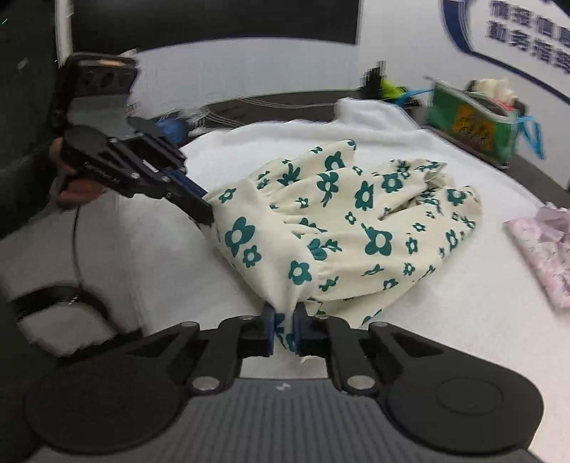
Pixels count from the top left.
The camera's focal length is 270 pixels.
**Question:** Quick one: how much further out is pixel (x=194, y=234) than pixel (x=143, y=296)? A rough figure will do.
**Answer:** 57 mm

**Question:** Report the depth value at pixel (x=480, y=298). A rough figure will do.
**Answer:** 214 mm

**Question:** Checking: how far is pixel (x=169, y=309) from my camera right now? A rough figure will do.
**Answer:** 203 mm

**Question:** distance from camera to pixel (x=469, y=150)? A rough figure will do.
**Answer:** 533 mm

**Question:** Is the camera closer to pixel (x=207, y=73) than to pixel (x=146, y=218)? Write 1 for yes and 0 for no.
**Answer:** 0

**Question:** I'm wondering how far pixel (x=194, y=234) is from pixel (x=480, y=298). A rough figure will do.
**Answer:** 305 mm

